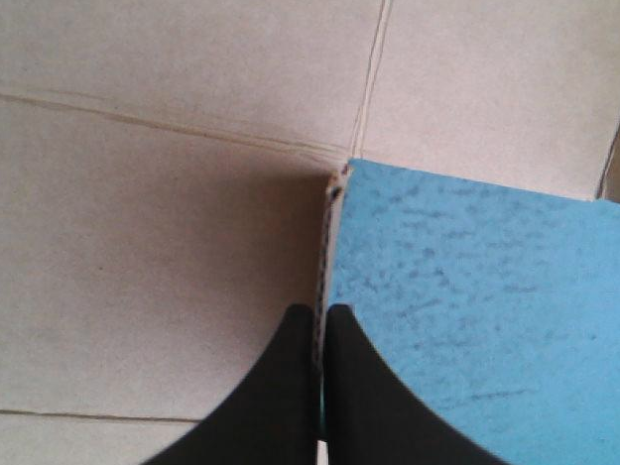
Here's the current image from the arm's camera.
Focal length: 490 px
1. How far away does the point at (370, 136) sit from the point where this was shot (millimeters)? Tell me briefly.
The camera sees the point at (370, 136) at a depth of 168 millimeters.
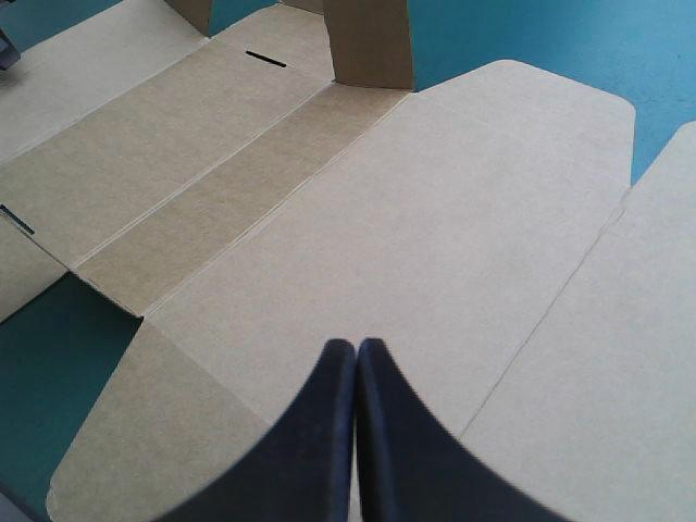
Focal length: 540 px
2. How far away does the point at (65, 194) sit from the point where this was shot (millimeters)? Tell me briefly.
The camera sees the point at (65, 194) at a depth of 427 millimeters.
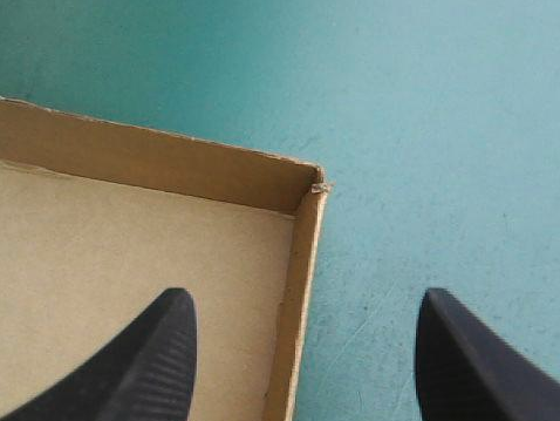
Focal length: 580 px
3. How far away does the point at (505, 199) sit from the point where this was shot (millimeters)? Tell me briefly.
The camera sees the point at (505, 199) at a depth of 404 millimeters.
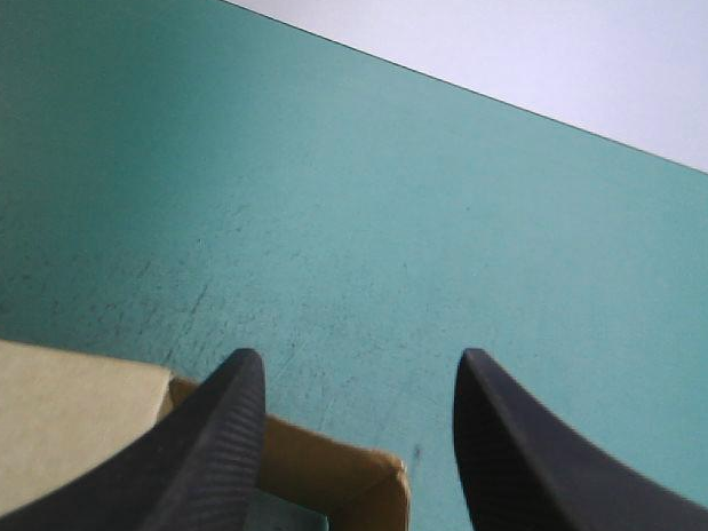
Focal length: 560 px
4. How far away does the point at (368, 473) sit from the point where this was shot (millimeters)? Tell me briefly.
The camera sees the point at (368, 473) at a depth of 302 millimeters.
